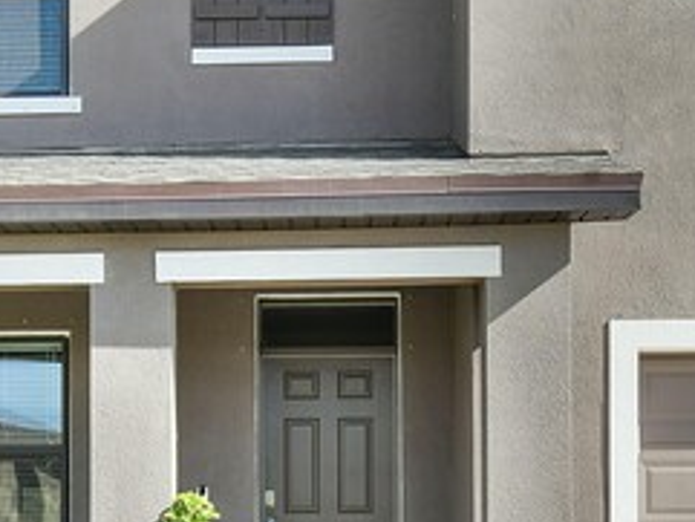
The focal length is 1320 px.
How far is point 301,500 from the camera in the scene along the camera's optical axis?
9.88 metres

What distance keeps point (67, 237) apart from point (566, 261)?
3.07 m

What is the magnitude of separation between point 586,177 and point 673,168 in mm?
1306

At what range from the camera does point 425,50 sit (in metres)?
10.1

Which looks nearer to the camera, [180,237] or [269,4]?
[180,237]

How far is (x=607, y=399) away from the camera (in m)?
8.53

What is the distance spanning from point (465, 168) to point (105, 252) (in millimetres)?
2278

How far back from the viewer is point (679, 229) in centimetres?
874

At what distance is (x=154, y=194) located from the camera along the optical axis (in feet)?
25.7

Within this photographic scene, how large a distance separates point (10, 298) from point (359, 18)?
11.2 ft

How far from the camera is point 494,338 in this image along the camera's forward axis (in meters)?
8.05

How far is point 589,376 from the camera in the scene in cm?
857

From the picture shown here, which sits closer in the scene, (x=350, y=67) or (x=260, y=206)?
(x=260, y=206)

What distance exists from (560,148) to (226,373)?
2.93 meters

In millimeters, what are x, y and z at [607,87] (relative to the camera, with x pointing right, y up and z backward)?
(1690, 1127, -8864)

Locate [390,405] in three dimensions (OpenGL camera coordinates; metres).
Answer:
(0.32, -1.09, -9.91)

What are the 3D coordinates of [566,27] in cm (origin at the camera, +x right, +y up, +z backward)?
(143, 153, -890)

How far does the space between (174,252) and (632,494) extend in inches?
129

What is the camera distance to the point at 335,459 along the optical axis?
9.93 m

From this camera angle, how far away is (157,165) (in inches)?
346
